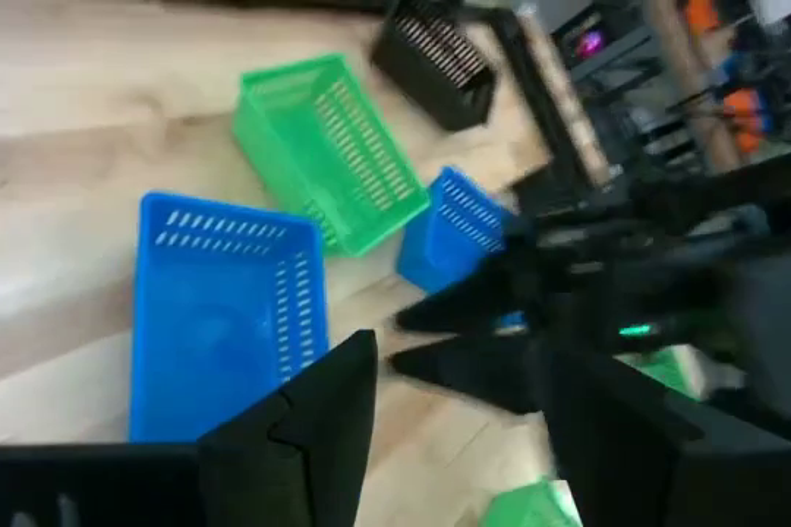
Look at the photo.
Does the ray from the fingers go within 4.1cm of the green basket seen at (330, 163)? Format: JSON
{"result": false}
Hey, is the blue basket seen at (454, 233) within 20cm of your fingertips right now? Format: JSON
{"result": false}
